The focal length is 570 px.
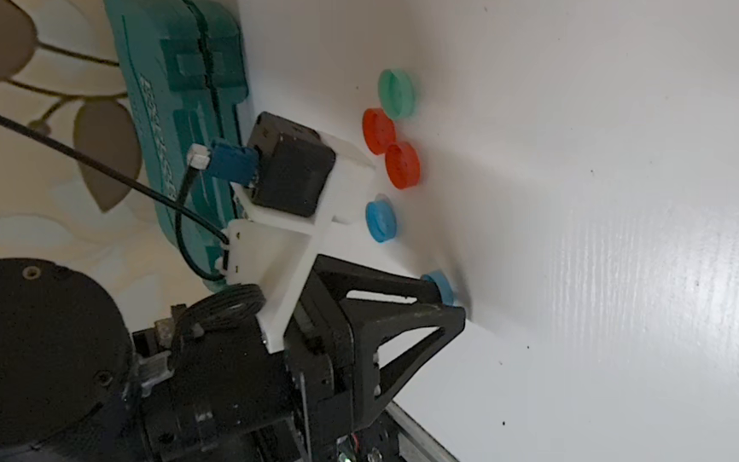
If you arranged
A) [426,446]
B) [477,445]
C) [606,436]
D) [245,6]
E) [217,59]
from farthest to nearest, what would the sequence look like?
[217,59], [245,6], [426,446], [477,445], [606,436]

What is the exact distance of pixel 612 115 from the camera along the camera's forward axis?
8.17 inches

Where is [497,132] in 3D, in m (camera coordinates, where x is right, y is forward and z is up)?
(0.060, 0.267, 0.043)

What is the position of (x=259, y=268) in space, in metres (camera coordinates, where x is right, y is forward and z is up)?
(-0.047, 0.300, -0.018)

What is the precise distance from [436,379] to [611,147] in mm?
208

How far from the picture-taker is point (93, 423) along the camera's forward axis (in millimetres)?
251

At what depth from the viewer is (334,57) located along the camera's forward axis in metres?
0.380

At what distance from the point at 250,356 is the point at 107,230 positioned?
48.2 cm

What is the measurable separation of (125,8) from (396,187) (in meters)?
0.342

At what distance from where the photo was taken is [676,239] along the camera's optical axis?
0.635ft

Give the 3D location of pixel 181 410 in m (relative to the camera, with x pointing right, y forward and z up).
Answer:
(-0.081, 0.301, -0.079)

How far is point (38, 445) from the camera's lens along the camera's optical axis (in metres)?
0.239

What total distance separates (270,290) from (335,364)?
0.152 ft

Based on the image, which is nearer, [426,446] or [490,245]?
[490,245]

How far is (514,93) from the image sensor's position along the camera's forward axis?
0.251 metres

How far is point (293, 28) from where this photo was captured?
0.418 meters

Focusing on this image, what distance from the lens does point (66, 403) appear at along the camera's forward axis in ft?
0.798

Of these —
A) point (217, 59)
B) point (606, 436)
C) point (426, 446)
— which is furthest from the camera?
point (217, 59)

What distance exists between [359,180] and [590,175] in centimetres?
11.4

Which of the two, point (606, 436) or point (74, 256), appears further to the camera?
point (74, 256)

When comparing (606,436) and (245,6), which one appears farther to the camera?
(245,6)

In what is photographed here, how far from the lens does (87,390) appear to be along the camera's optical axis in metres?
0.246

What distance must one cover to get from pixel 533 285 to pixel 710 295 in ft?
0.311
